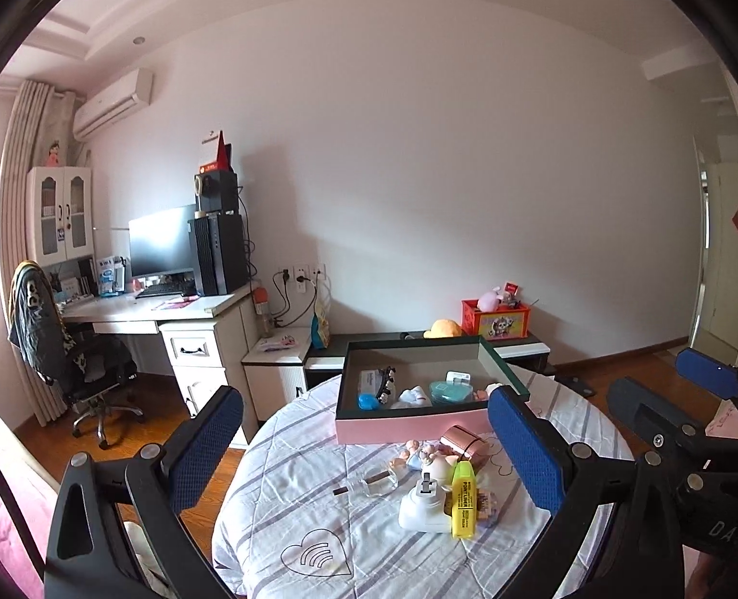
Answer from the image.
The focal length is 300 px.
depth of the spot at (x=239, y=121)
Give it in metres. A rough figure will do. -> Approximately 1.3 m.
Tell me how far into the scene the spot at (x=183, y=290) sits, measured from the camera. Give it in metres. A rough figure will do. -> Approximately 1.3 m.
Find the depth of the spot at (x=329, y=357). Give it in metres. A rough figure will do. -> Approximately 1.4 m.
